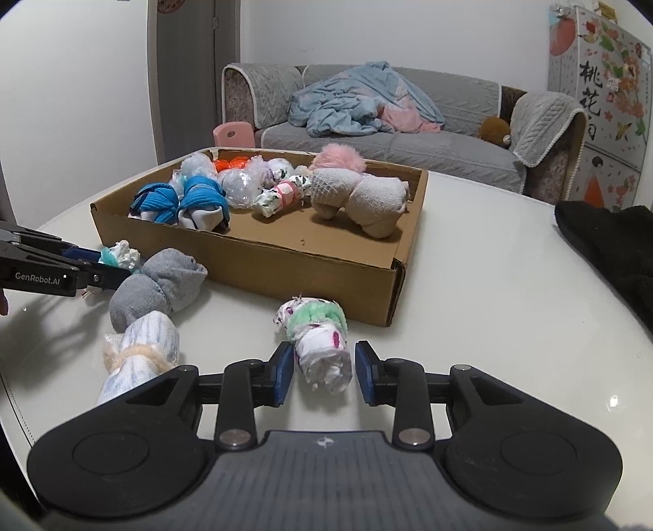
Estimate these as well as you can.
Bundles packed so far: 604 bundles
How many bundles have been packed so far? So far, 604 bundles have been packed.
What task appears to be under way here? Small wrapped and tied bundles seem to be being sorted into or out of a cardboard box.
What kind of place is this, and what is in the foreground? It looks like a living room, with a glossy white table in the foreground.
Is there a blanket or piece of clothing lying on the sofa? Yes, a blue and pink one.
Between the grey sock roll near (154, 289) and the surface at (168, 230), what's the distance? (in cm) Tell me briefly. roughly 6.2 cm
